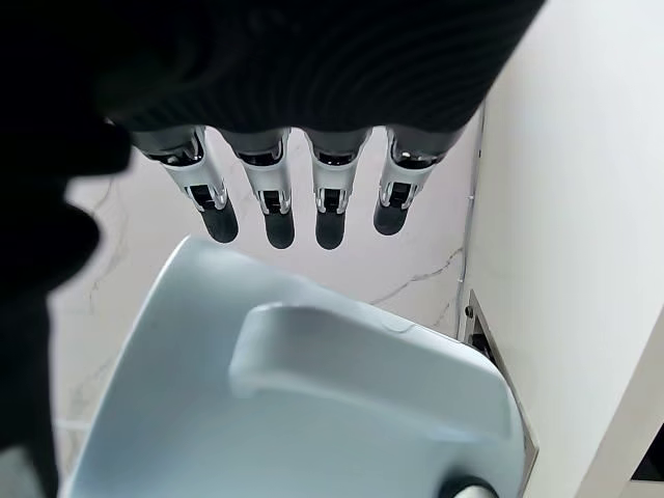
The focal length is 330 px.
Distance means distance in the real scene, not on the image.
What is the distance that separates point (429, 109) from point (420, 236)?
68.5cm

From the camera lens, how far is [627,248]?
0.270m

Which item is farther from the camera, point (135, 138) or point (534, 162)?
point (534, 162)

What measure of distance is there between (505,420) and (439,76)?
0.432 ft

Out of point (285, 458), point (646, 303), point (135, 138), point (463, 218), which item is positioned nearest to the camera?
point (135, 138)

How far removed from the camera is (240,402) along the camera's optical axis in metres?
0.121

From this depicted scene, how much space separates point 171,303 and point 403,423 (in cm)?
10.8

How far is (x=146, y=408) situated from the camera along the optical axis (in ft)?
0.494

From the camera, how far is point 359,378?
0.409ft

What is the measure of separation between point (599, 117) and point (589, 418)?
294 mm

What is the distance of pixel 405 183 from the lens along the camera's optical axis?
0.136m

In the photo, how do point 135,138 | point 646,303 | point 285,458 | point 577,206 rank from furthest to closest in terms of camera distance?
point 577,206 > point 646,303 > point 285,458 > point 135,138

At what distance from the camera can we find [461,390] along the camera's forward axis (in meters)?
0.129

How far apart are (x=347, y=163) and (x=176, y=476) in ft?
0.509

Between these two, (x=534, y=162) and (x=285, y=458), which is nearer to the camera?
(x=285, y=458)

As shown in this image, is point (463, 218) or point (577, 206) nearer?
point (577, 206)

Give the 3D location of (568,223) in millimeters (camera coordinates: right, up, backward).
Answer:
(283, 47, -370)

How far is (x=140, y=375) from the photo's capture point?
15.1 centimetres

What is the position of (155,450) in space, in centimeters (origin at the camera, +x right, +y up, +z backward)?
(-7.4, -8.5, -15.0)

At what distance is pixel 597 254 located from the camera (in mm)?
313

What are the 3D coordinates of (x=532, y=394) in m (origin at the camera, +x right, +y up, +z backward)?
(0.283, -0.170, -0.430)

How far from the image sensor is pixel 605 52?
30.9 cm
